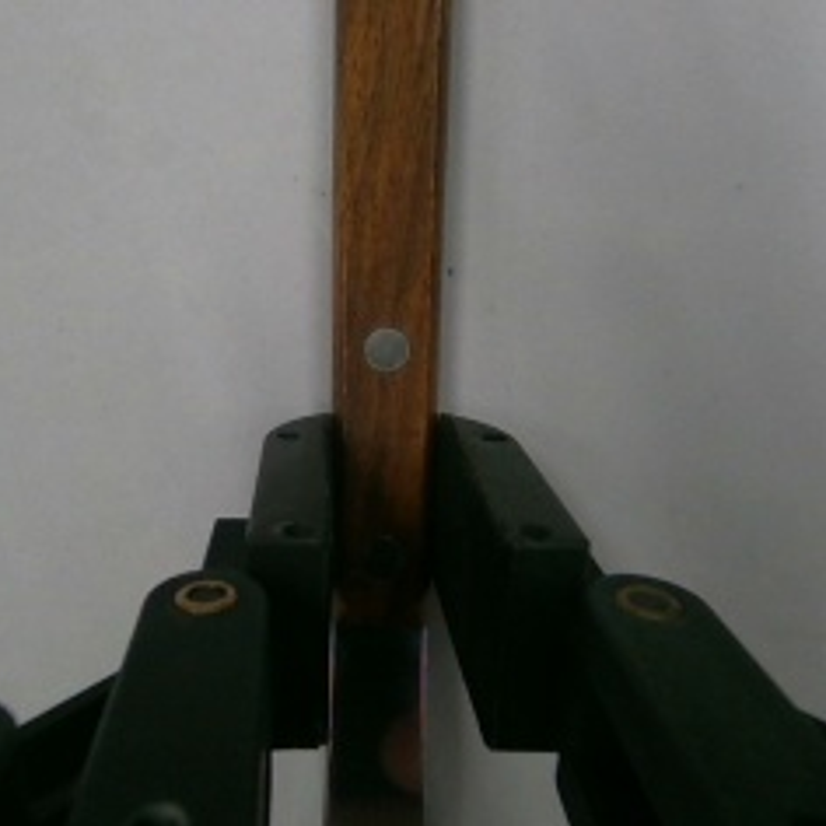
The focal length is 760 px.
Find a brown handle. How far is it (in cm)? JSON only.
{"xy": [372, 267], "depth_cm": 8.6}
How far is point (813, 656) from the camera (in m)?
0.108
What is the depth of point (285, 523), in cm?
7.3
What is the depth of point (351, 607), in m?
0.090
